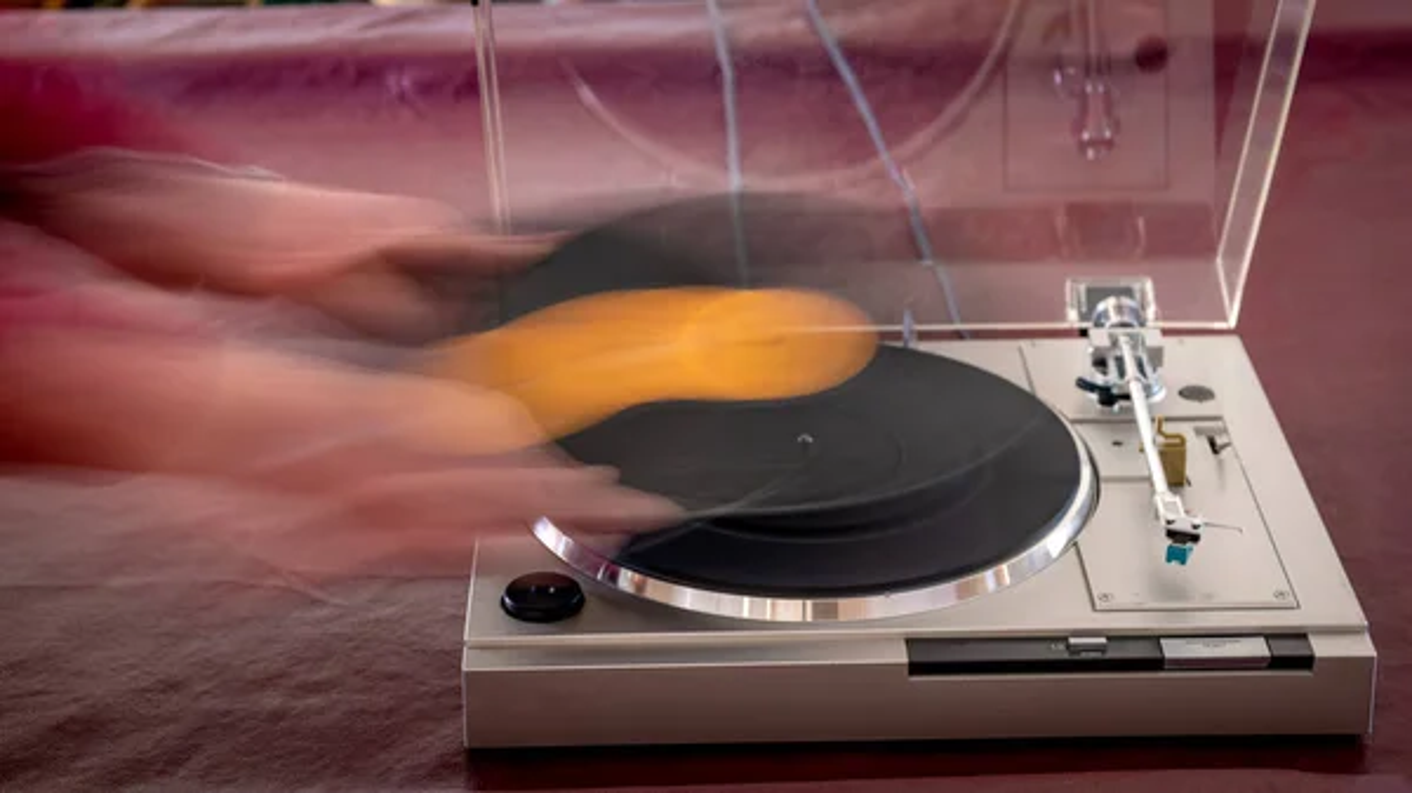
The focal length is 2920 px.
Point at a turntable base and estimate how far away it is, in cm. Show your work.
Pixel: (998, 641)
Edge pixels: (469, 697), (1337, 556)
Size in the image = √((1337 − 469)² + (697 − 556)²) = 879 px
Physical size ≈ 42.0 cm
Depth = focal length × physical size ÷ size in the image = 2920 × 42.0 ÷ 879 = 139.5 cm
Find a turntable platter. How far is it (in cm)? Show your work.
Pixel: (822, 467)
Edge pixels: (511, 311), (1076, 532)
Size in the image = √((1076 − 511)² + (532 − 311)²) = 607 px
Physical size ≈ 31.0 cm
Depth = focal length × physical size ÷ size in the image = 2920 × 31.0 ÷ 607 = 149.1 cm
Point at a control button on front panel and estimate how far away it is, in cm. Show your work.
Pixel: (1217, 652)
Edge pixels: (1163, 652), (1269, 652)
Size in the image = 1269 − 1163 = 106 px
Physical size ≈ 5.0 cm
Depth = focal length × physical size ÷ size in the image = 2920 × 5.0 ÷ 106 = 137.7 cm
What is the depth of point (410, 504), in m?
1.429
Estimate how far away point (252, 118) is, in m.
2.117
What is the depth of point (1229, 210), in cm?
171.9
